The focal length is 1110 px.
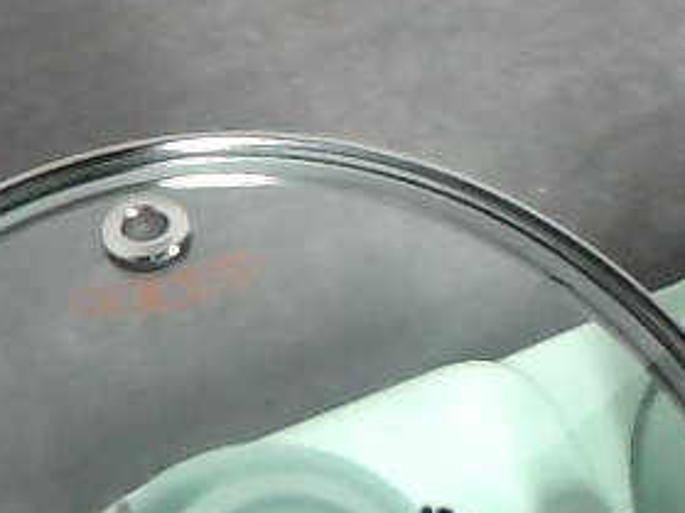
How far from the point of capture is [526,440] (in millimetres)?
358

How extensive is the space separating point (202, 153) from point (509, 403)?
0.21m

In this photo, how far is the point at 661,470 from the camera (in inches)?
14.43

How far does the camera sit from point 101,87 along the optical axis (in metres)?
0.49

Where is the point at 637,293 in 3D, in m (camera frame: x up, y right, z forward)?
(-0.006, 0.046, 0.176)

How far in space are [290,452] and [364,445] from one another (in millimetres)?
243

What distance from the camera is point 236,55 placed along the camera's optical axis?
0.50m

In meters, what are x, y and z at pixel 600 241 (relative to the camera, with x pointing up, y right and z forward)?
(0.006, 0.110, 0.483)

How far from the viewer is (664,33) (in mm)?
531

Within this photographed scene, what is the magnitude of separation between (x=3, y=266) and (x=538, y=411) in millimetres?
233

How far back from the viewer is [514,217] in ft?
0.58

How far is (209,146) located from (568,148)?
0.35 m

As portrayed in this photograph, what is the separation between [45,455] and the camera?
0.35 meters

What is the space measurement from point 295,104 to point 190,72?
0.05m

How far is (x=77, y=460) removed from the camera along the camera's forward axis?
13.85 inches

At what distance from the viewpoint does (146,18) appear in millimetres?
503

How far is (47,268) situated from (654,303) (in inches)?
3.73

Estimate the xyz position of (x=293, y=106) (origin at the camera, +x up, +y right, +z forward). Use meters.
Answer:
(0.066, -0.022, 0.493)
